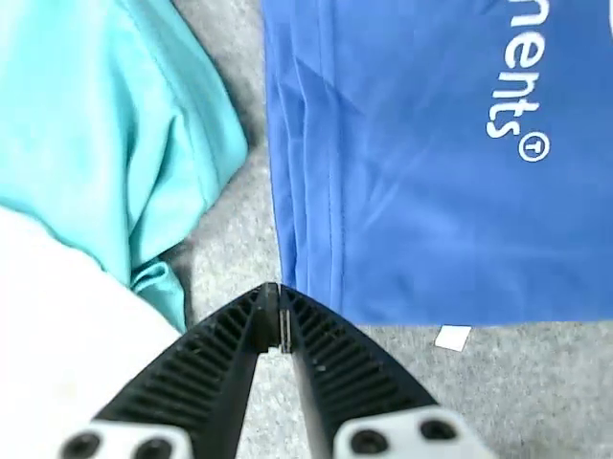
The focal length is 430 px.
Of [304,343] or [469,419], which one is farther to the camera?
[469,419]

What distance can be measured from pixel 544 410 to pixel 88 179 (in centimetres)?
25.3

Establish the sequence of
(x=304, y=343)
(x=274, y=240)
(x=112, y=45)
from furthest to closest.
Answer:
(x=274, y=240) > (x=112, y=45) > (x=304, y=343)

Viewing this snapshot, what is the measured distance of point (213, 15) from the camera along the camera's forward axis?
183mm

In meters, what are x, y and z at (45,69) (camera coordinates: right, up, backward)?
(-0.095, 0.060, -0.167)

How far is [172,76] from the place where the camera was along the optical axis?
0.533 feet

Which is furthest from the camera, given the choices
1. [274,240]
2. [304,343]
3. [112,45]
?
[274,240]

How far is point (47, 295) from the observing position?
200mm

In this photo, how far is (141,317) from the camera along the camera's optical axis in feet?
0.679

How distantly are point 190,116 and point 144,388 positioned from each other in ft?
0.351

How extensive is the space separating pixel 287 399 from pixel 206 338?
159 mm

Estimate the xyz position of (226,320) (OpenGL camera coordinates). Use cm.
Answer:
(-1.8, -2.5, -11.5)

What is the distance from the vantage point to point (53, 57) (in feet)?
0.546

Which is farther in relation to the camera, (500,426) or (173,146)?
(500,426)

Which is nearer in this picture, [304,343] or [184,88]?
[304,343]

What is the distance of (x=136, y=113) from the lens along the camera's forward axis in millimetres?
166

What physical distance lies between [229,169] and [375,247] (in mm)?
80

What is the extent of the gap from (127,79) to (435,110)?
0.412ft

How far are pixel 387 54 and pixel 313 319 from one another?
0.122 metres

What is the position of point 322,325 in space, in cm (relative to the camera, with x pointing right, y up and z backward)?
(0.7, -2.5, -11.1)

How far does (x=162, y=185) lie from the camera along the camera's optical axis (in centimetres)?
18.3

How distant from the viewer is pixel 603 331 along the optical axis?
21.6 centimetres

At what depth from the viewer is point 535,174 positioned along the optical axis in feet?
0.638
